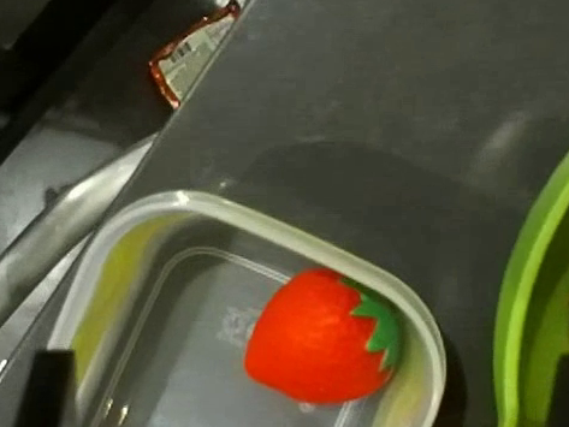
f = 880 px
So how far away from us is the red strawberry seen at (302, 347) in this picture? Use a full sentence.

The depth of the red strawberry seen at (302, 347) is 27.9 centimeters.

Estimate the camera's range to the point at (399, 290). Use a full sentence.

The point at (399, 290) sits 25.8 centimeters from the camera.

What's the distance between the point at (326, 60) and the red strawberry seen at (302, 347)? Use a full sentence.

The point at (326, 60) and the red strawberry seen at (302, 347) sit about 10.1 centimeters from each other.

Of the two, the point at (326, 60) and the point at (505, 326), which one is farther back? Use a full sentence.

In terms of distance to the camera, between the point at (326, 60) and the point at (505, 326) the larger belongs to the point at (326, 60).

Which is farther away in this picture, the point at (118, 315) or the point at (297, 307)? Use a full sentence.

Between the point at (118, 315) and the point at (297, 307), the greater distance from the camera belongs to the point at (118, 315).

How far away does the point at (562, 205) sit from the point where this was shot? Use a full sentence.

The point at (562, 205) has a depth from the camera of 22.5 centimeters.

Depth reading at the point at (100, 202)? Use a full sentence.

In this image, the depth of the point at (100, 202) is roughly 40.2 centimeters.

Tell me how far it is between the point at (399, 290) and the point at (100, 202). Use a full sentence.

A straight line from the point at (399, 290) to the point at (100, 202) would be 18.8 centimeters long.

